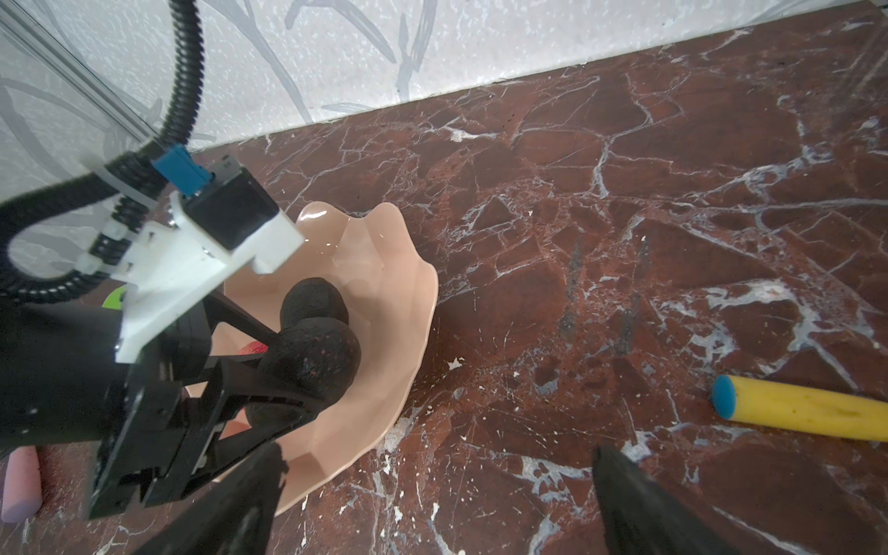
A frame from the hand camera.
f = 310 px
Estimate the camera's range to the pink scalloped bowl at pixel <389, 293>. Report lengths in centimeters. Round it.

31 cm

